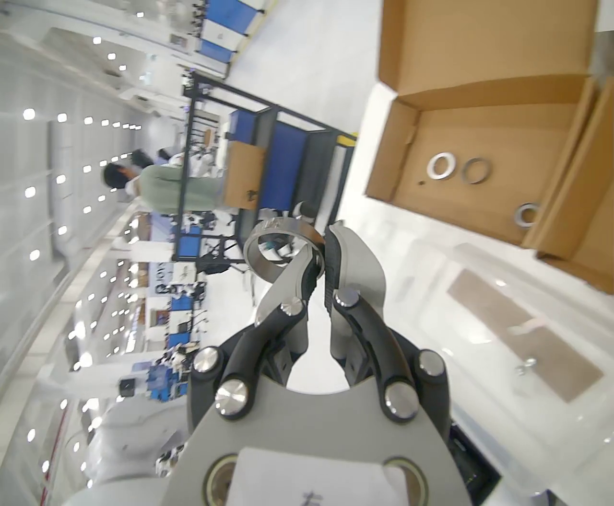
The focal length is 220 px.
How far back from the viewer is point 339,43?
1909 mm

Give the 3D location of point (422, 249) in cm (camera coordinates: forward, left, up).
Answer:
(45.4, -20.8, -2.8)

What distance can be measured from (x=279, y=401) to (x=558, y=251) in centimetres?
36.5

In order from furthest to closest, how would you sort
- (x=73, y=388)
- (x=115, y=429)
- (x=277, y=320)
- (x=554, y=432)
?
1. (x=73, y=388)
2. (x=115, y=429)
3. (x=554, y=432)
4. (x=277, y=320)

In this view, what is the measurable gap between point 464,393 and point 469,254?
0.23 m

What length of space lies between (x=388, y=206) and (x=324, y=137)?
91.2cm

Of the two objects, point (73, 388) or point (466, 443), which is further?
point (73, 388)

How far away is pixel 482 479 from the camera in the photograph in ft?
0.96

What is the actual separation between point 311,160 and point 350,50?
1134 mm

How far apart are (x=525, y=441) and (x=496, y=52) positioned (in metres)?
0.54

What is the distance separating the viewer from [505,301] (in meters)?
0.33

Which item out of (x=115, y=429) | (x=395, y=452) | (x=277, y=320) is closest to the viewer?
(x=395, y=452)

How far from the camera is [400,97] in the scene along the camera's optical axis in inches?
17.32

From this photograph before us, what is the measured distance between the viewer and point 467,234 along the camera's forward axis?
388mm

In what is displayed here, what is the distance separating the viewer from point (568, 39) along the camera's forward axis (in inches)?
9.55

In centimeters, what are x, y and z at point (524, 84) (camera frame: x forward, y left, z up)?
(29.4, -27.3, 20.9)

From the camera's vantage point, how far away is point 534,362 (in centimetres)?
29.7

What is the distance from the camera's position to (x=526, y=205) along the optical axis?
1.035 ft

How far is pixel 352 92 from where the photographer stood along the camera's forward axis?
168.5 cm

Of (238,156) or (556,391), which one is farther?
(238,156)

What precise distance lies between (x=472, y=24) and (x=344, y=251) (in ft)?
1.45

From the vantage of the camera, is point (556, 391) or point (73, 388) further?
point (73, 388)

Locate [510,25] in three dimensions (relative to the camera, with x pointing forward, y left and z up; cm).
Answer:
(28.3, -24.7, 28.1)
